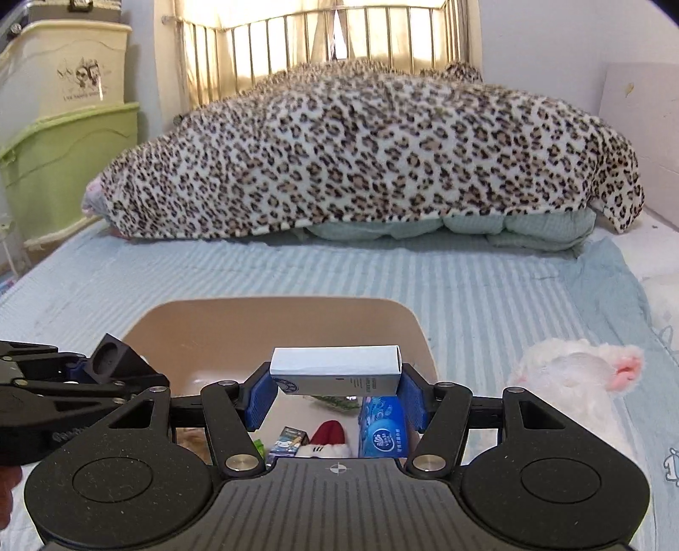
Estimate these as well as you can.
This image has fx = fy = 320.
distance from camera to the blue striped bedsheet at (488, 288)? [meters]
0.50
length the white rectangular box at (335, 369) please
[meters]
0.05
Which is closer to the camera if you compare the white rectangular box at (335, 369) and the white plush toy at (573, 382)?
white rectangular box
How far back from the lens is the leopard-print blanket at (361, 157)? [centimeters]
55
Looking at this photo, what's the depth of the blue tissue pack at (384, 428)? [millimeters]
240
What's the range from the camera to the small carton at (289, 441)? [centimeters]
28
